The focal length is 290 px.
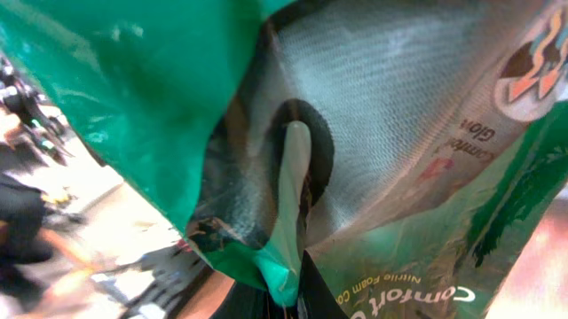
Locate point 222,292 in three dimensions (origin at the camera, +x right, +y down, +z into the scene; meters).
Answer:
(-0.076, 0.173, 0.370)

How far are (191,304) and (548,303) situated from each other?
1.280 feet

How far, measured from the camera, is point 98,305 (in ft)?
1.213

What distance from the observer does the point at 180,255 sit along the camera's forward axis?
1.322 ft

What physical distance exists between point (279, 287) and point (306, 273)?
15 mm

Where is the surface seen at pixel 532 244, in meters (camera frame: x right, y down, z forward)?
(0.298, 0.102, 0.339)

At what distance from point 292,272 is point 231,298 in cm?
1.5

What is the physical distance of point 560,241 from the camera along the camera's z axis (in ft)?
1.100

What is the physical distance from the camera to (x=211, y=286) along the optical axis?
1.248 ft

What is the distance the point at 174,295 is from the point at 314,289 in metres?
0.353

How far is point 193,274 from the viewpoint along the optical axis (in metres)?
0.377

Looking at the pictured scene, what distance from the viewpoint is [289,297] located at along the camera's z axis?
0.206 feet

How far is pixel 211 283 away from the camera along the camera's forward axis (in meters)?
0.384

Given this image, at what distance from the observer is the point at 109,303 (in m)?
0.368

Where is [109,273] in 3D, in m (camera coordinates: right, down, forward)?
(-0.248, 0.166, 0.412)

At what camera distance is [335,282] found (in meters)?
0.101
